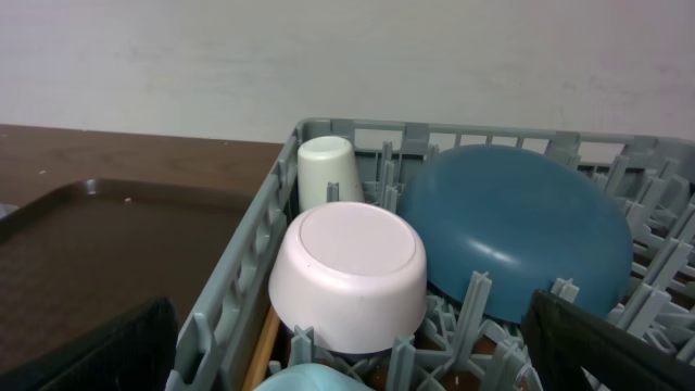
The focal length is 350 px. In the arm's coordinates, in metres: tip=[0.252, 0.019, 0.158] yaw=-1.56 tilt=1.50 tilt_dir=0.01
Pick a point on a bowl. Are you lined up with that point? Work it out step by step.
Bowl: pixel (513, 217)
Where the gripper would land if it went straight down: below the picture
Offset right in the picture: about 0.128 m
Offset up in the picture: about 0.159 m
Picture right, in the arm's axes = (cos(yaw), sin(yaw)) = (cos(-1.56), sin(-1.56)) = (0.011, -1.000)
Picture up, in the arm's axes = (-sin(yaw), cos(yaw)) = (1.000, 0.011)
Move = offset right * picture right + offset up * picture up = 0.128 * (0.011, -1.000) + 0.159 * (1.000, 0.011) = (0.160, -0.126) m
Goal = tip + move = (0.252, 0.019) + (0.160, -0.126) = (0.412, -0.107) m
Distance to move = sqrt(0.160^2 + (-0.126)^2) = 0.204 m
Lined up (within 0.02 m)? 0.204 >= 0.02, so no
